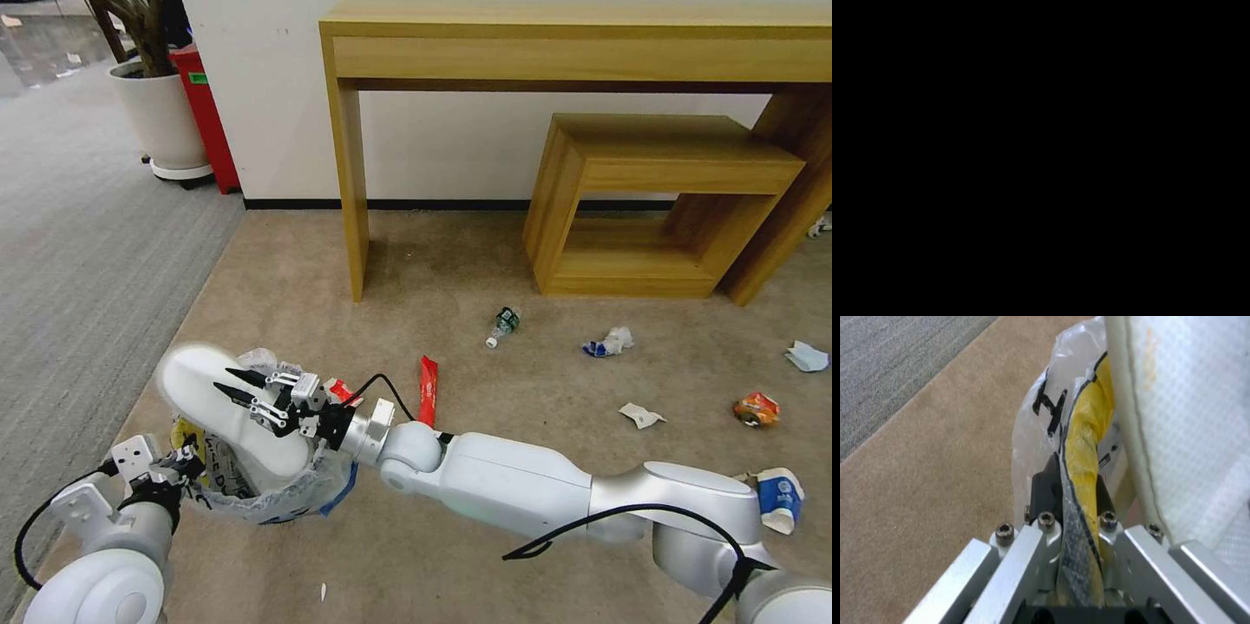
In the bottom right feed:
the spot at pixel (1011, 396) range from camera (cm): 60.6
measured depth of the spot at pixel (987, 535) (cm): 42.6
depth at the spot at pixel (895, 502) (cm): 40.8
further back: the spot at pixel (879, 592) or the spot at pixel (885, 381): spot at pixel (885, 381)
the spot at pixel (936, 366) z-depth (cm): 58.9
